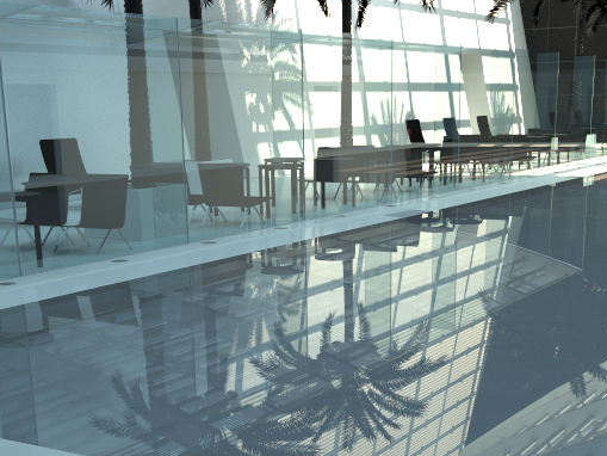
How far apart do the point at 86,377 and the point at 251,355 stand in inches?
46.9

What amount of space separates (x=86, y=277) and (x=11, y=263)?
2.49ft

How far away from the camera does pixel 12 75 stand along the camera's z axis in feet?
35.1

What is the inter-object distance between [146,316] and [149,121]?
425 centimetres

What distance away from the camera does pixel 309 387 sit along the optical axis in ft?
21.0

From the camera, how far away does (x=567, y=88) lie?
84.2ft

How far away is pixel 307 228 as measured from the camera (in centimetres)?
1475

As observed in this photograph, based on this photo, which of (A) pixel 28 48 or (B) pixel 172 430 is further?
(A) pixel 28 48

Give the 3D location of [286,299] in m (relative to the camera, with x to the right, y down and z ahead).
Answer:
(-0.15, 0.64, 9.47)

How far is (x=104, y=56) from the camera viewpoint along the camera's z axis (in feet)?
38.8

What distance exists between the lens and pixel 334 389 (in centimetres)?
633

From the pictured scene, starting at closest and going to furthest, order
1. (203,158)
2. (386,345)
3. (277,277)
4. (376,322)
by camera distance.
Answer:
1. (386,345)
2. (376,322)
3. (277,277)
4. (203,158)

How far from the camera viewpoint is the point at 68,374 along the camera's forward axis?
6.85m

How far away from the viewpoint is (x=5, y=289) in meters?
10.1

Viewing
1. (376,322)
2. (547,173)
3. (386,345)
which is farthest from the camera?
(547,173)

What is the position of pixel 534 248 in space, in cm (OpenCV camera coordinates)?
(272, 26, 1242)

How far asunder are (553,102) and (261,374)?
19.5m

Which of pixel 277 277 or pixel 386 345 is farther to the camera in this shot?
pixel 277 277

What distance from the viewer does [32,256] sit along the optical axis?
10.9 metres

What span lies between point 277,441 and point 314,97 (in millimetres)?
10765

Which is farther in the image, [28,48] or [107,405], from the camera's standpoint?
[28,48]

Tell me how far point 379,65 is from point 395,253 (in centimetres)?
587

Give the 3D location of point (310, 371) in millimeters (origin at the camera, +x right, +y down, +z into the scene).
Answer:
(48, 938, 6790)
